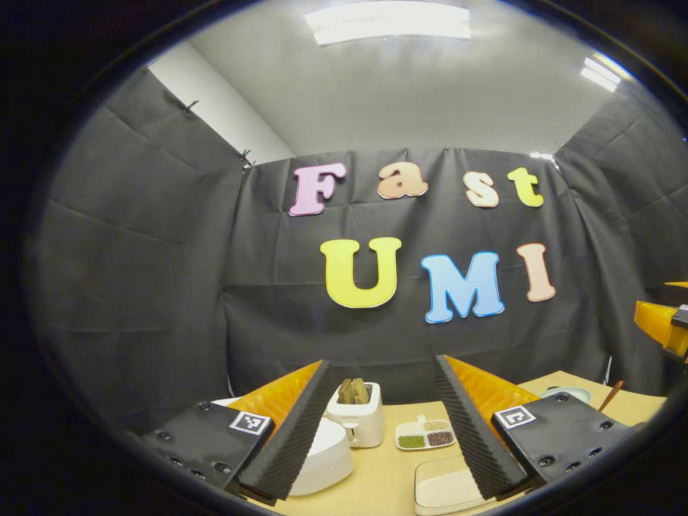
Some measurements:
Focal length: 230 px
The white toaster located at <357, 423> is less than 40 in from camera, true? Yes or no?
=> yes
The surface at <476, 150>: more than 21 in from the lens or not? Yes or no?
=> yes
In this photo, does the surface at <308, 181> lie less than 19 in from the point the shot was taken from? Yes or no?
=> no
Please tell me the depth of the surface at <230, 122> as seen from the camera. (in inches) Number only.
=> 67.0
